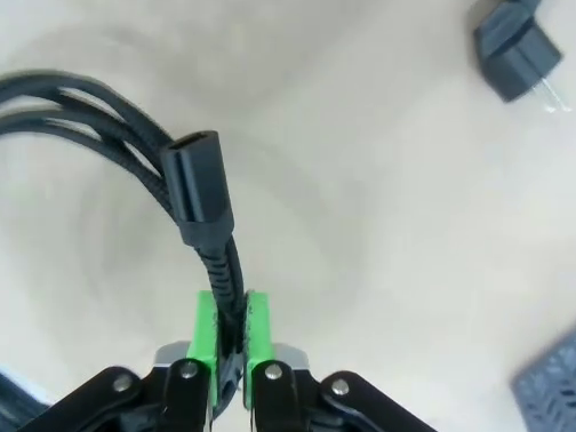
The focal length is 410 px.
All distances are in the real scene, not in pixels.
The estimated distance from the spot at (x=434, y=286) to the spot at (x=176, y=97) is 178 millimeters.
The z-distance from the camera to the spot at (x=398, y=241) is 219 millimeters.
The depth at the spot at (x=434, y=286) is 236 millimeters.
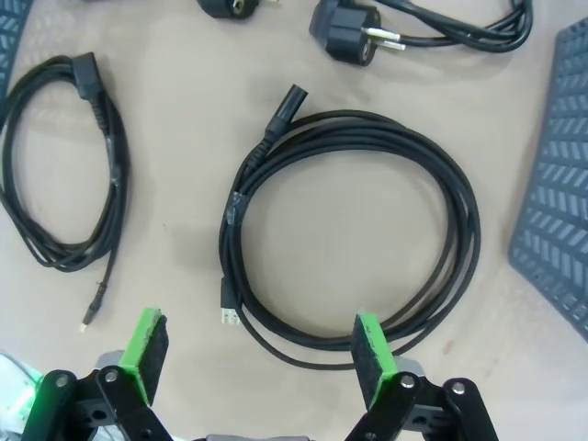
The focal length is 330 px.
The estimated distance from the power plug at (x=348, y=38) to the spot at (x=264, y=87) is 63 millimeters.
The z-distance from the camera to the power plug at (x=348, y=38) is 155 millimeters.
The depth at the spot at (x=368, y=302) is 227 millimeters.
